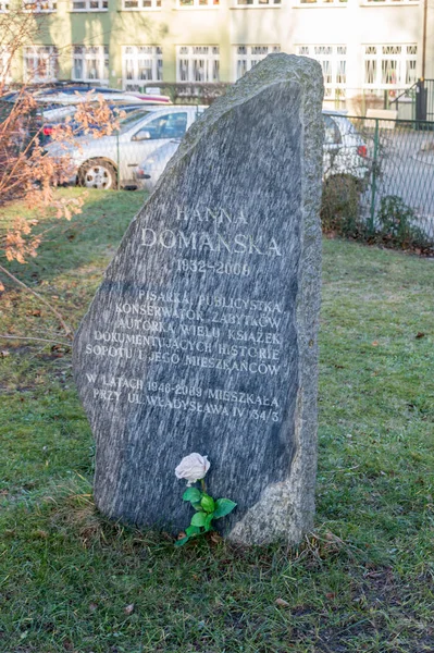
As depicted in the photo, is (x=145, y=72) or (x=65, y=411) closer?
(x=65, y=411)

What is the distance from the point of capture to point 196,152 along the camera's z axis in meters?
3.88

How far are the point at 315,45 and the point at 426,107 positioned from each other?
22.4 ft

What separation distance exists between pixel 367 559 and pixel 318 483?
2.87ft

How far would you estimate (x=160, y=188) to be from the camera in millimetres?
3971

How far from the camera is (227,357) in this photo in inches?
156

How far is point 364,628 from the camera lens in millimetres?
3547

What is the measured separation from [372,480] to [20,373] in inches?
119

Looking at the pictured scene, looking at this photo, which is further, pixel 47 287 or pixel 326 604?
pixel 47 287

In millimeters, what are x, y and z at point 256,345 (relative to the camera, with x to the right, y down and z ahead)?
(170, 83, 3910)

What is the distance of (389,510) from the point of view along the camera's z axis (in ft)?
14.9

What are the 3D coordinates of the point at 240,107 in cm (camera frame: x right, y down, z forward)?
(10, -93, 380)

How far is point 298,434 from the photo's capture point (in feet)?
12.8

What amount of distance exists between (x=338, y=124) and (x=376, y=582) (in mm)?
10323

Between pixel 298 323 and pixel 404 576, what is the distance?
119 cm

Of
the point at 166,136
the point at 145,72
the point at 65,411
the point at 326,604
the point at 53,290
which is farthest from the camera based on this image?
the point at 145,72

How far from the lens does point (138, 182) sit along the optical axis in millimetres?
16469

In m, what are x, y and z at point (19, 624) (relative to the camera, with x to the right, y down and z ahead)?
(-0.78, 1.18, 3.56)

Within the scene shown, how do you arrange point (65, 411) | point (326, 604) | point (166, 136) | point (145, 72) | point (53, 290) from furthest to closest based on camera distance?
1. point (145, 72)
2. point (166, 136)
3. point (53, 290)
4. point (65, 411)
5. point (326, 604)

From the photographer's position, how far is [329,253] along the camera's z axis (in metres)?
11.5

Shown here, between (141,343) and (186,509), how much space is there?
2.61 feet

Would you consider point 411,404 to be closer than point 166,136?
Yes

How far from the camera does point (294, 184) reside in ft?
12.4
